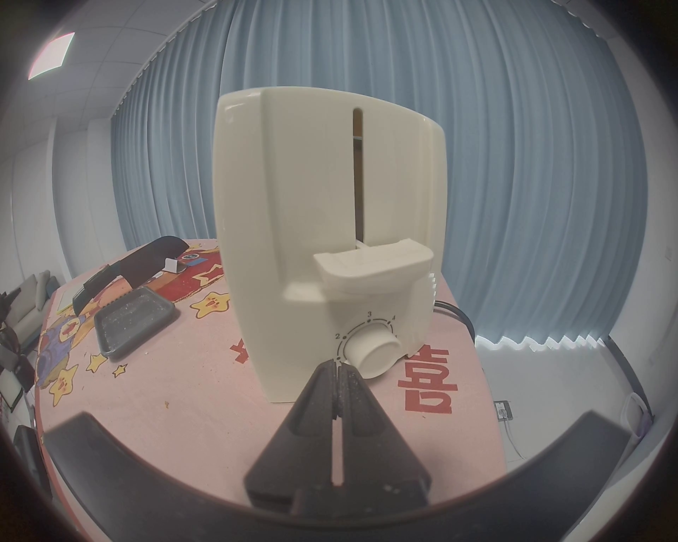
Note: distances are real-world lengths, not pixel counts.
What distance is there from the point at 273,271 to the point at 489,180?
39.24 inches

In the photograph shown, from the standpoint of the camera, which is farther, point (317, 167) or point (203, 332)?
point (203, 332)

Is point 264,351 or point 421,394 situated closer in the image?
point 264,351

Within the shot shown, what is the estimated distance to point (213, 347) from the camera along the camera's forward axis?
0.457 feet

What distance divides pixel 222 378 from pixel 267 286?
4.13 inches

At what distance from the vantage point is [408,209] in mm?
83

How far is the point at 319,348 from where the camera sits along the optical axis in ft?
0.28

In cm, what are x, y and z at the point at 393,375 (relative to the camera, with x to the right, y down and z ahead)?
(3.9, 7.5, 11.7)

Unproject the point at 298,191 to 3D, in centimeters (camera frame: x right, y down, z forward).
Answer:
(-1.5, -2.9, 6.3)

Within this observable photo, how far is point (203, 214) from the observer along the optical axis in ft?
3.74

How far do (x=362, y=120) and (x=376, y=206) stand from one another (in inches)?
1.48

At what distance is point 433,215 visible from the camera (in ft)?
0.29

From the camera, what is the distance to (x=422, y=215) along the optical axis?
0.285ft

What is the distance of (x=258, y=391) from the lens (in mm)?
106

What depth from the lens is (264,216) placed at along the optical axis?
60 mm

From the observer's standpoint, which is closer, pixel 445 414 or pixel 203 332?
pixel 445 414

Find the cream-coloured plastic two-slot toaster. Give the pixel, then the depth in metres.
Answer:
(332, 233), 0.072 metres

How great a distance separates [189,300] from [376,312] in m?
0.25
